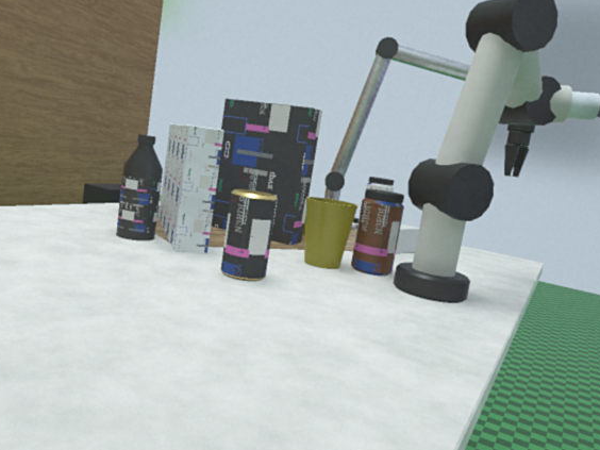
Question: please estimate depth for the cup seen at (327, 231)
Answer: 91.4 cm, roughly.

Question: What's the range from the camera to the box seen at (189, 186)?
Answer: Estimated at 85.5 cm.

Question: How far away does pixel (215, 214) sit from the point where this was shot?
Answer: Its depth is about 115.3 cm.

Question: What depth does the camera see the jar seen at (378, 232) at?
Answer: Roughly 92.7 cm from the viewpoint.

